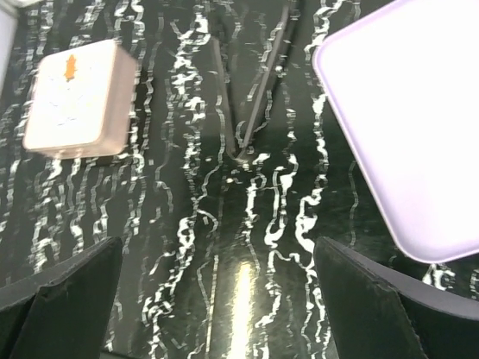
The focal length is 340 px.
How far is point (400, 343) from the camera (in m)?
0.08
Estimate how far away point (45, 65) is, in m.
0.61
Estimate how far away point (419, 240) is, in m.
0.36
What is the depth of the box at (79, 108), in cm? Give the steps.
Actual size ≈ 19.5 cm
Edges: (72, 157), (89, 44)
Apparent size = √((89 - 72)² + (157 - 44)²) = 114 px
Distance from the camera = focal length × actual size / apparent size = 340 × 19.5 / 114 = 58.2 cm
